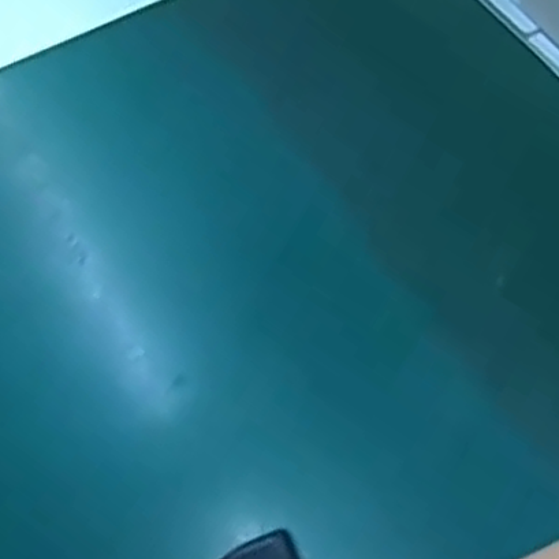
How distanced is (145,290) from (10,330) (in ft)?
0.28

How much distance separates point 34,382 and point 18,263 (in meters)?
0.09

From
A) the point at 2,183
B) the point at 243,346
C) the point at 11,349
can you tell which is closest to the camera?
the point at 2,183

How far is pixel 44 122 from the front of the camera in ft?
1.62

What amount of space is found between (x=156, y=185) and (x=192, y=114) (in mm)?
54

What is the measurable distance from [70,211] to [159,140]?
67 millimetres

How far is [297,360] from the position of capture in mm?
644

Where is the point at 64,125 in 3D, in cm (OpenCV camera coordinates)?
(-11.7, -8.4, 50.4)

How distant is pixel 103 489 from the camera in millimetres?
643

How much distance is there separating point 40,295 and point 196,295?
102 millimetres

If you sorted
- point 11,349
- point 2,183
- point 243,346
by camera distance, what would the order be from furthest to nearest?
1. point 243,346
2. point 11,349
3. point 2,183

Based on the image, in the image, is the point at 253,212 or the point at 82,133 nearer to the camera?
the point at 82,133

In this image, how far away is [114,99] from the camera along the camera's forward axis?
0.50 meters

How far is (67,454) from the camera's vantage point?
62.7 cm

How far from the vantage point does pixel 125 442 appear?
2.103 feet

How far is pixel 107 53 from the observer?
18.87 inches

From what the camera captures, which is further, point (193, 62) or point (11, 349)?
point (11, 349)

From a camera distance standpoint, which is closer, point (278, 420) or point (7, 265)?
point (7, 265)

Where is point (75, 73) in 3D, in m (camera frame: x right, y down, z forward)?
(-0.106, -0.107, 0.478)

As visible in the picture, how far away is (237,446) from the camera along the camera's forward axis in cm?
66.7

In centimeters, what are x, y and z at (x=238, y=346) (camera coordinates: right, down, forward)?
(-2.8, 4.6, 63.8)

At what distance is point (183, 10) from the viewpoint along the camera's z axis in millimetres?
483

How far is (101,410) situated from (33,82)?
0.24m
